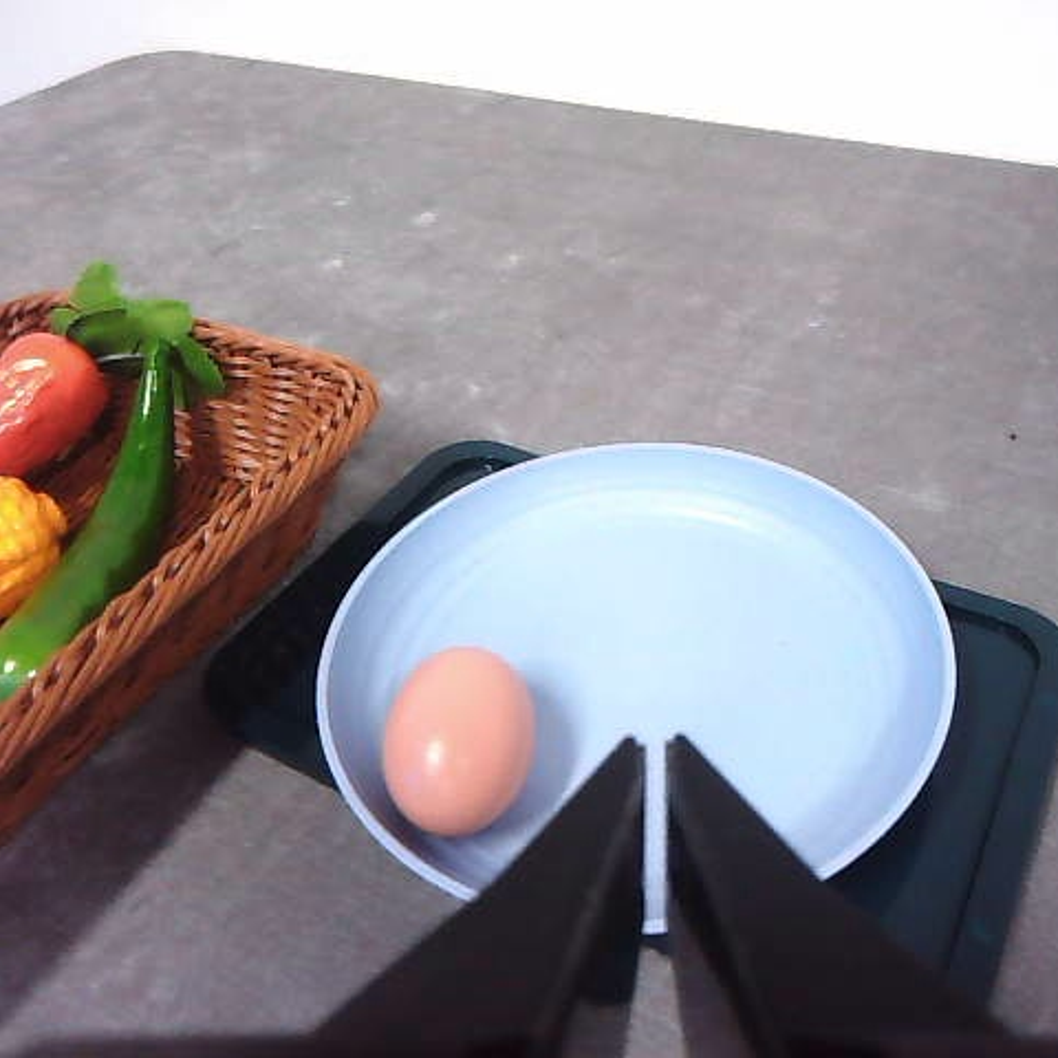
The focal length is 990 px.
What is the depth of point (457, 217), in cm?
61.3
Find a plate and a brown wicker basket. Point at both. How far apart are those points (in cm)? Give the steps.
Plate: at (668, 589), depth ≈ 36.3 cm
Brown wicker basket: at (276, 417), depth ≈ 39.9 cm
Gap across the image ≈ 16.9 cm
Depth gap = 39.9 - 36.3 = 3.6 cm
Distance = √(gap across the image² + depth gap²) = √(16.9² + 3.6²) = 17.3 cm
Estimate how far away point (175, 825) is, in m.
0.309
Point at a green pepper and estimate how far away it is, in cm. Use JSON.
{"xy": [115, 545], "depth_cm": 34.7}
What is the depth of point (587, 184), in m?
0.642
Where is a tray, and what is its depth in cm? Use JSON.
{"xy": [944, 876], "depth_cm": 28.4}
